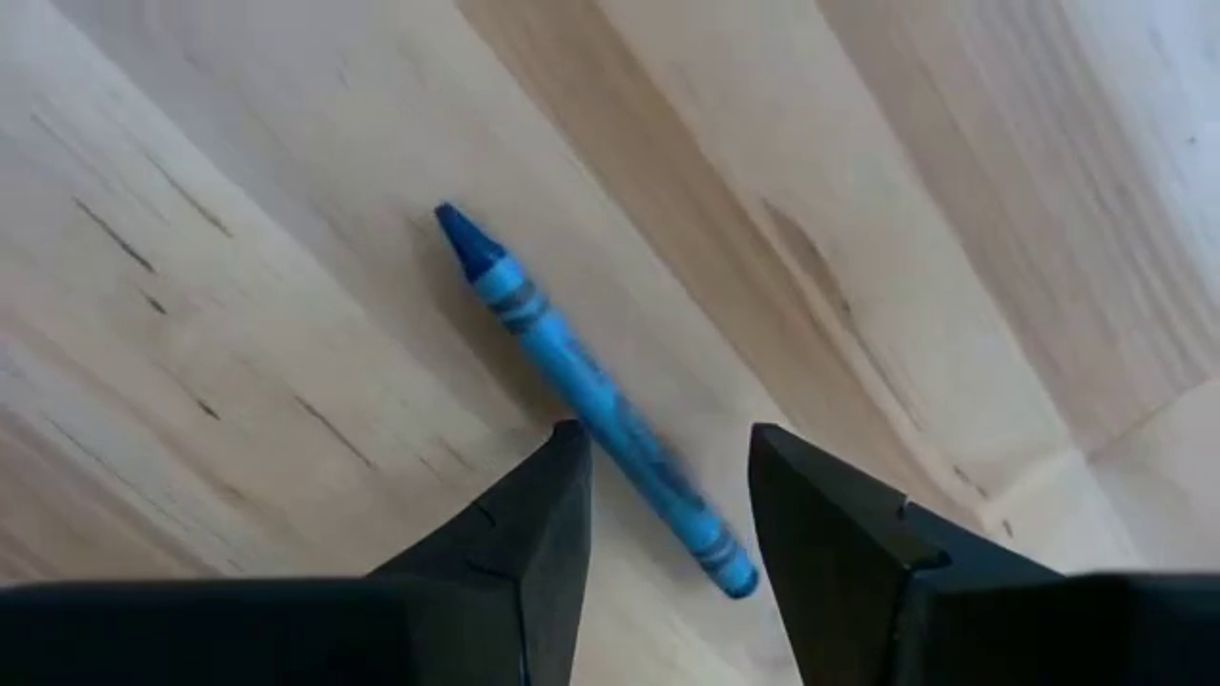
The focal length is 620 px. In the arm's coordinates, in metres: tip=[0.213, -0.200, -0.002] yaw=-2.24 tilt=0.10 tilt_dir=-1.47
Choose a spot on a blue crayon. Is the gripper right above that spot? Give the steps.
Blue crayon: pixel (593, 404)
Going straight down, the gripper lands at: (673, 425)
Gap right in the picture ≈ -0.016 m
Gap up in the picture ≈ 0.007 m
Picture right, in the arm's axes = (cos(yaw), sin(yaw)) = (cos(-2.24), sin(-2.24)) = (-0.620, -0.784)
Picture up, in the arm's axes = (-sin(yaw), cos(yaw)) = (0.784, -0.620)
Move = gap right × picture right + gap up × picture up = -0.016 × (-0.620, -0.784) + 0.007 × (0.784, -0.620) = (0.015, 0.008) m
Target = tip + move = (0.213, -0.200) + (0.015, 0.008) = (0.228, -0.192) m
Distance to move = √(0.015² + 0.008²) = 0.017 m
Lined up (within 0.02 m)? 0.017 < 0.02, so yes
